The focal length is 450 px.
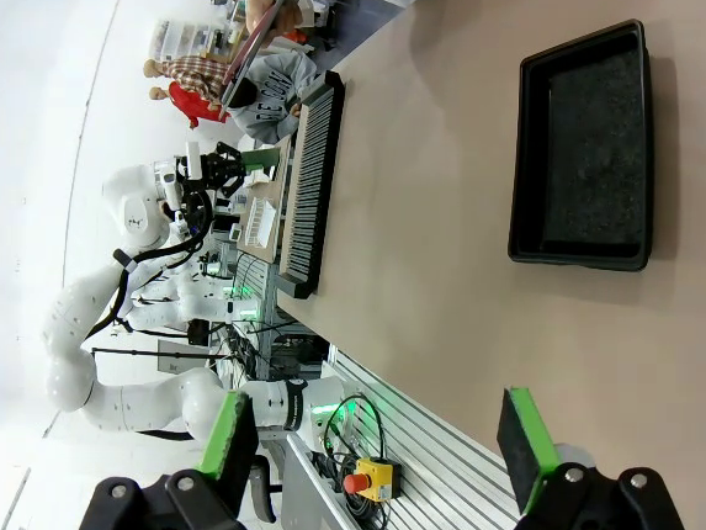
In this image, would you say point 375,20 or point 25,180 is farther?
point 25,180

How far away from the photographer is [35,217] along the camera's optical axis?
4261 millimetres

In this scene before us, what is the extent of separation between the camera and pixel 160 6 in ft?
14.59

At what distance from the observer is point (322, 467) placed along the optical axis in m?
1.10

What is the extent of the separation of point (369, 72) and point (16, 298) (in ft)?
17.85

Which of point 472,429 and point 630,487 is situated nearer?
point 630,487

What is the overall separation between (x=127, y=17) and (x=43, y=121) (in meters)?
1.59

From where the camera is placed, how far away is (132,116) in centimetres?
460.6

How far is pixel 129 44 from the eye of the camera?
14.409 ft

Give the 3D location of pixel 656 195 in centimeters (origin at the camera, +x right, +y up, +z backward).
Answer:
(22.0, 5.2, -26.7)

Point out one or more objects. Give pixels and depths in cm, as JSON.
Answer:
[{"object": "black tray", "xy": [583, 142], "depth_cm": 32.0}, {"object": "rack", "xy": [309, 179], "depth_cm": 97.3}, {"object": "desk", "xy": [447, 279], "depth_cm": 50.4}]

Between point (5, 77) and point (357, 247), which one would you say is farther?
point (5, 77)

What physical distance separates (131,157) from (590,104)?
210.87 inches

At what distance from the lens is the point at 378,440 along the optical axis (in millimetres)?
907

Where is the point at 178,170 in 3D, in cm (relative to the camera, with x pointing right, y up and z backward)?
(-36.3, 19.6, -85.5)

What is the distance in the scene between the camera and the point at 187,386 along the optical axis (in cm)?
94.2

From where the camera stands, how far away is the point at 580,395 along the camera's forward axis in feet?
1.03

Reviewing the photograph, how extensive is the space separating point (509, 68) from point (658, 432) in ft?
1.25
